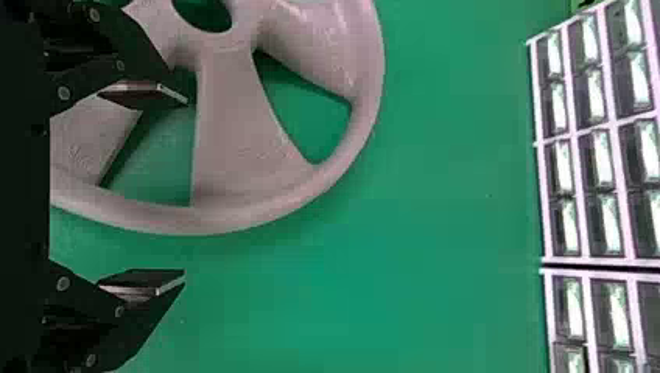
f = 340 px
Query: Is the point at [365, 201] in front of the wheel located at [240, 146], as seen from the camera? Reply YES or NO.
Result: NO.
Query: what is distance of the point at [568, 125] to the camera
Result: About 43.7 cm.
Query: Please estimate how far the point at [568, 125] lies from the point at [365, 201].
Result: About 30.8 cm.
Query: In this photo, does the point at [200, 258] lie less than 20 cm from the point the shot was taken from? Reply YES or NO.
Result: NO.
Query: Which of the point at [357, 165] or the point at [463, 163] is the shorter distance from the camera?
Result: The point at [357, 165].
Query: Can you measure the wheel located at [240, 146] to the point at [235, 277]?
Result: About 11.3 cm.
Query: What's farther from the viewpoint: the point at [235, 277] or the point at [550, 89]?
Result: The point at [550, 89].
